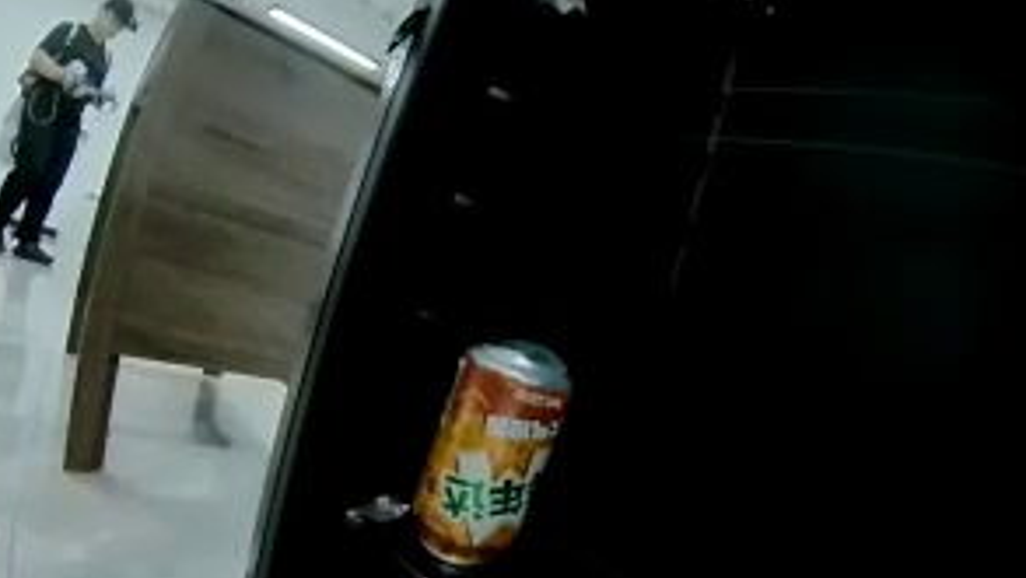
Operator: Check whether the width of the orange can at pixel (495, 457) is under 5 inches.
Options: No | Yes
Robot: Yes
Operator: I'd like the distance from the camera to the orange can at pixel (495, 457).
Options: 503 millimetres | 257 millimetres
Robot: 257 millimetres
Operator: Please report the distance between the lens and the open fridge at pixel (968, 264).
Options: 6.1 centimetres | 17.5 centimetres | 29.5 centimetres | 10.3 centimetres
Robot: 29.5 centimetres
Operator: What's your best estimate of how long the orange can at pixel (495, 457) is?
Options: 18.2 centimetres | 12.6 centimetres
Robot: 12.6 centimetres
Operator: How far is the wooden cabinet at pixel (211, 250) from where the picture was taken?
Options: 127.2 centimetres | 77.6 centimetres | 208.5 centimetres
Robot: 77.6 centimetres
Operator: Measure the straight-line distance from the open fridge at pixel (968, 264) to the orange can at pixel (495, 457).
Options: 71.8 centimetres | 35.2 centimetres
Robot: 35.2 centimetres
